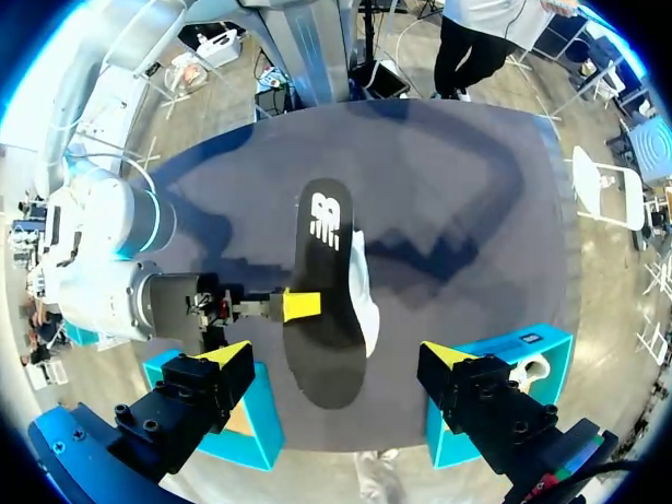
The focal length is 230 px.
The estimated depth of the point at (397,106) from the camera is 50.1 cm.
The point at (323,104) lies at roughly 88.2 cm from the camera.
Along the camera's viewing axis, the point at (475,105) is 47.4 cm out.
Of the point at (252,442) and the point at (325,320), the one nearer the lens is the point at (325,320).
